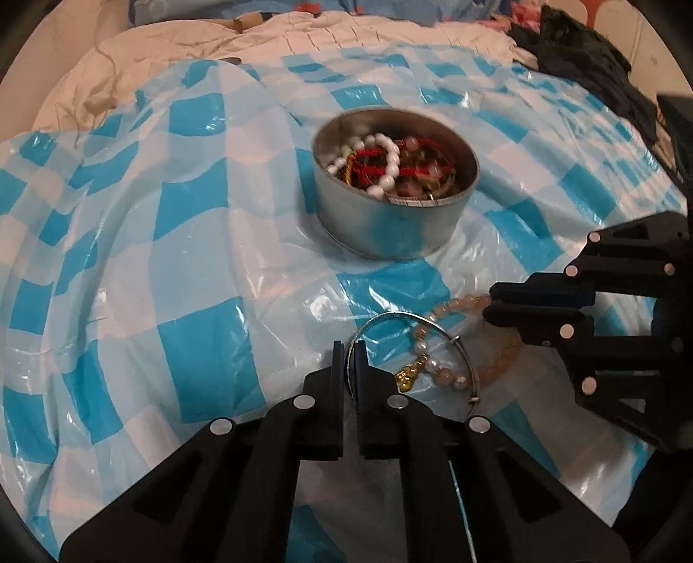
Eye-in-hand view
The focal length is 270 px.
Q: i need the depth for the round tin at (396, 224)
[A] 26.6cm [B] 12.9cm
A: B
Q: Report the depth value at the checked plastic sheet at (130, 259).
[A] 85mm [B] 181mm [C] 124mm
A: C
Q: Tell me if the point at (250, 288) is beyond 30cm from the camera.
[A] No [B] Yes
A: A
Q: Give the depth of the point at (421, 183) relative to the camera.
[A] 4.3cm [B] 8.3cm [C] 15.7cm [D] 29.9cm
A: C
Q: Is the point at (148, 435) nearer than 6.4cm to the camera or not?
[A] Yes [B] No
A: B
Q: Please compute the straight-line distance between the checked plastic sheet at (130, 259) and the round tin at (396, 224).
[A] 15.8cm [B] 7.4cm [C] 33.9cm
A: A
